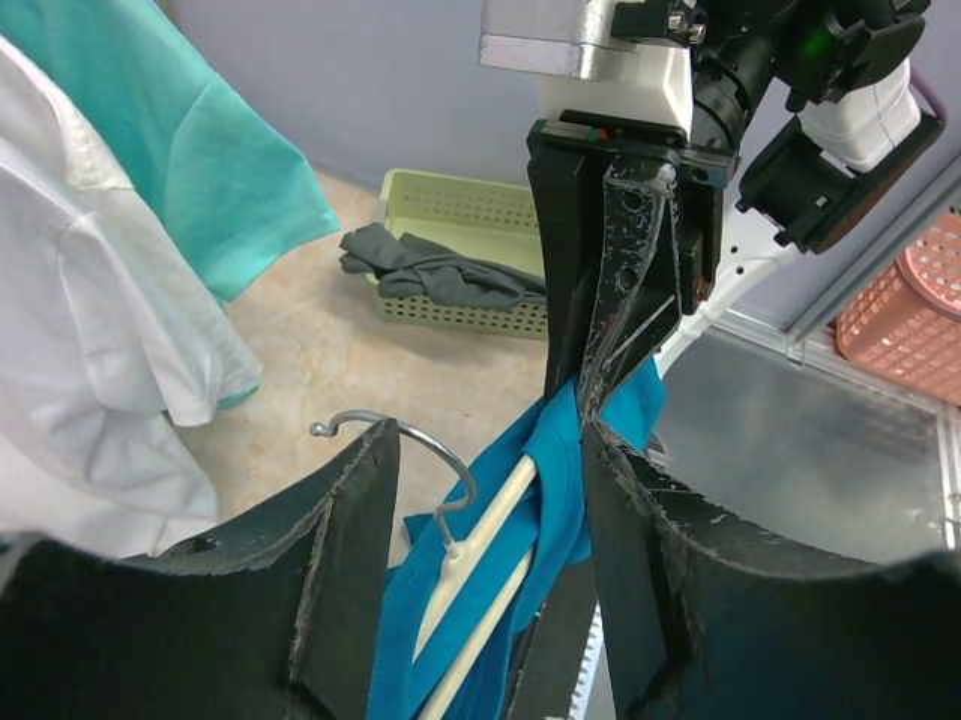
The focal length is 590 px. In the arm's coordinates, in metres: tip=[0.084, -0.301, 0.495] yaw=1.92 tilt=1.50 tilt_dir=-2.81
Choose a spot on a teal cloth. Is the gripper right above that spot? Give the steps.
Teal cloth: at (234, 194)
Where the gripper would land: (458, 541)
Error right in the image ≈ -0.162 m
Error up in the image ≈ 0.270 m
Image right, in the arm's axes = (cos(yaw), sin(yaw)) = (cos(1.92), sin(1.92)) = (-0.342, 0.940)
Image up, in the arm's axes = (-sin(yaw), cos(yaw)) = (-0.940, -0.342)
Move = error right * image right + error up * image up = -0.162 * (-0.342, 0.940) + 0.270 * (-0.940, -0.342) = (-0.198, -0.245) m
New position = tip + move = (0.084, -0.301) + (-0.198, -0.245) = (-0.114, -0.546) m
Distance to move = sqrt((-0.198)^2 + (-0.245)^2) = 0.315 m
Lined up (within 0.02 m)? 0.315 >= 0.02, so no
